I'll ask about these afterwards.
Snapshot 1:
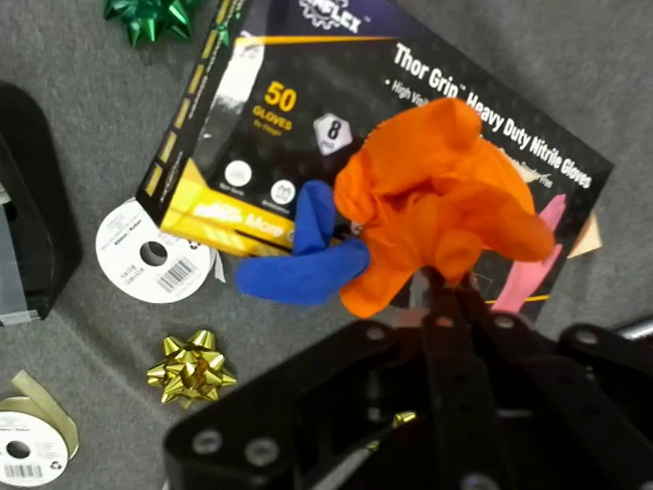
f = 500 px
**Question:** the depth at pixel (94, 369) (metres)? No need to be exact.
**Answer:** 0.44 m

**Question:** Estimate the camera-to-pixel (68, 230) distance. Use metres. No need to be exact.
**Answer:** 0.38 m

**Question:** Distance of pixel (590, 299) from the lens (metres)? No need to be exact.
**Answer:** 0.39 m

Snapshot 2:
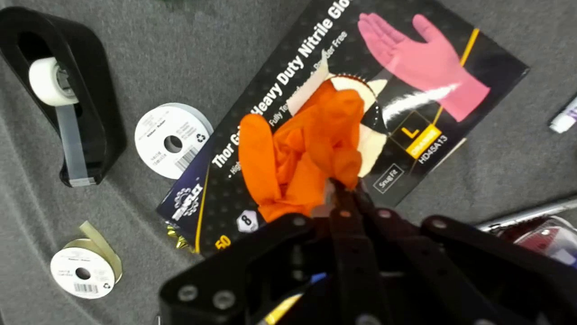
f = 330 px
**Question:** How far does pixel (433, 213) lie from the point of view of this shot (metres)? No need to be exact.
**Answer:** 0.38 m

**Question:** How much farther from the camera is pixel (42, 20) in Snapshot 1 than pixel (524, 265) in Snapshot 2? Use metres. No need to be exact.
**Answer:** 0.24 m

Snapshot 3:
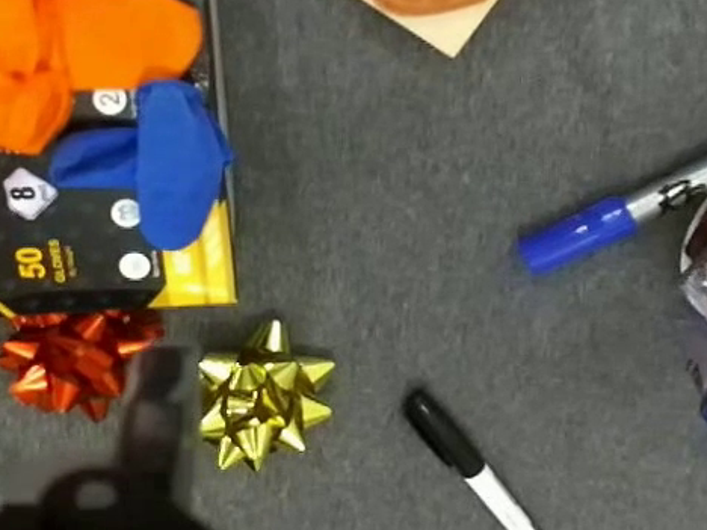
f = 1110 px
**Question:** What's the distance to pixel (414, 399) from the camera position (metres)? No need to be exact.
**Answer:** 0.48 m

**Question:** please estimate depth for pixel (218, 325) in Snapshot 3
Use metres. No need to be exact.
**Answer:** 0.47 m

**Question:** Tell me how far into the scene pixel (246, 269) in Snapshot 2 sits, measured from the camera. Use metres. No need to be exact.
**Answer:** 0.09 m

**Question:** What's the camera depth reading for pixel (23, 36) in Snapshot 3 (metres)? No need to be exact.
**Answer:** 0.33 m

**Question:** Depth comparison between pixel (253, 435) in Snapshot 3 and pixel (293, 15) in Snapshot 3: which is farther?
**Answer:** pixel (253, 435) in Snapshot 3

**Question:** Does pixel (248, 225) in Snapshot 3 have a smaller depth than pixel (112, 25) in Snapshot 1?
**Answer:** no

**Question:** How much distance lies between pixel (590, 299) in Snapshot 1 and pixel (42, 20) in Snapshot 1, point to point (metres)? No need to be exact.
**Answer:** 0.45 m

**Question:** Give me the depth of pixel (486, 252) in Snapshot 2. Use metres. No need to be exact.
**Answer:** 0.10 m

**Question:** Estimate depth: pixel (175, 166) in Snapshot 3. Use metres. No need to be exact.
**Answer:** 0.35 m

